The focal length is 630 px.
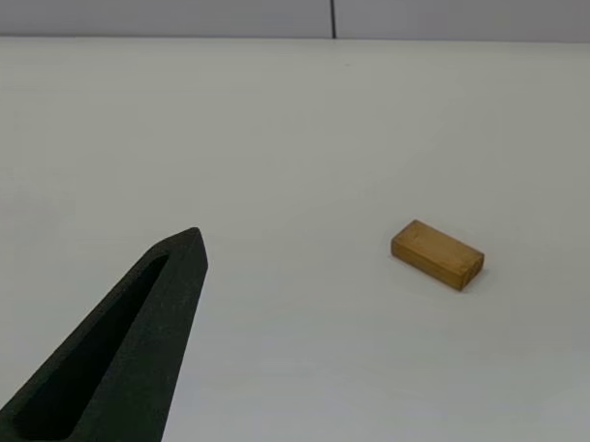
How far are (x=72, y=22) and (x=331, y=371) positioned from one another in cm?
58.1

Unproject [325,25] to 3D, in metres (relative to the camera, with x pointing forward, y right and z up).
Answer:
(0.729, 0.037, 0.220)

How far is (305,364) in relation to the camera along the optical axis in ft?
1.239

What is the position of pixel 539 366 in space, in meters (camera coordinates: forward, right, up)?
(0.355, 0.147, -0.087)

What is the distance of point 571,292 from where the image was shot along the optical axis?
1.308ft

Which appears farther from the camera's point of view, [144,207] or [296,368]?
[144,207]

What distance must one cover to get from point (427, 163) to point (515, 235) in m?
0.114

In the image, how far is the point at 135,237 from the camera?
1.609 ft

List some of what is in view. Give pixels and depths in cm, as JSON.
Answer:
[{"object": "rectangular block", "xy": [437, 254], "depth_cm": 41.4}]

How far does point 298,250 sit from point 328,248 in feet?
0.072

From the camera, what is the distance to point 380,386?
1.175ft

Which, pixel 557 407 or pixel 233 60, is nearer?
pixel 557 407

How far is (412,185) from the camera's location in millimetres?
510

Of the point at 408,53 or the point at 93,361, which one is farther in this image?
the point at 408,53

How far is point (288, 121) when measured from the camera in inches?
23.89

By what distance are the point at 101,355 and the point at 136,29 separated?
28.66 inches

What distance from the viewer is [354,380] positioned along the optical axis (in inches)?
14.29

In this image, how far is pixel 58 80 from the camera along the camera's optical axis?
71.0 cm
